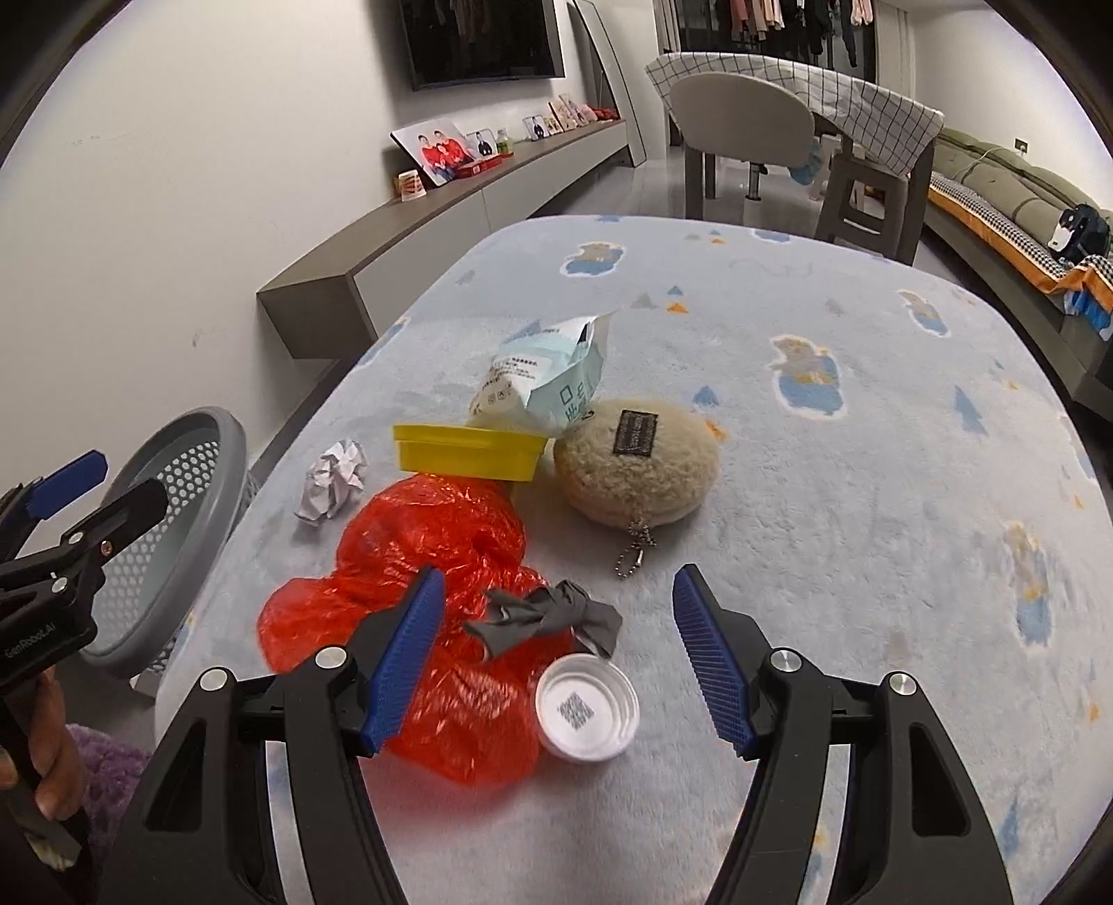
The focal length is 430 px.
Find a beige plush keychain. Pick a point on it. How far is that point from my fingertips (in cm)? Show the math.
Where the fingertips would meet: at (562, 593), depth ≈ 12.9 cm
Beige plush keychain: at (635, 463), depth ≈ 17.1 cm
Forward = object depth - fingertip depth = 17.1 - 12.9 = 4.2 cm
Right of the fingertips ≈ 3.0 cm
Down from the fingertips ≈ -4.1 cm
Distance = sqrt(forward^2 + right^2 + down^2) = sqrt(4.2^2 + 3.0^2 + (-4.1)^2) = 6.6 cm
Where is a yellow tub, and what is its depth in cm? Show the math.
Position in the image: (426, 447)
Edges: (397, 445), (538, 459)
Size in the image = sqrt((538 - 397)^2 + (459 - 445)^2) = 142 px
True size ≈ 6.0 cm
Distance from the camera = focal length * true size / size in the image = 430 * 6.0 / 142 = 18.2 cm
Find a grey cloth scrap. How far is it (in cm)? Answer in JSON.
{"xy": [550, 610], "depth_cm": 14.8}
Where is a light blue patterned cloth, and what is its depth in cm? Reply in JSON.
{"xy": [906, 507], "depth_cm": 17.9}
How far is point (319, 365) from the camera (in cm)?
96.7
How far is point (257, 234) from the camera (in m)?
0.668
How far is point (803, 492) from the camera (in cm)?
19.6
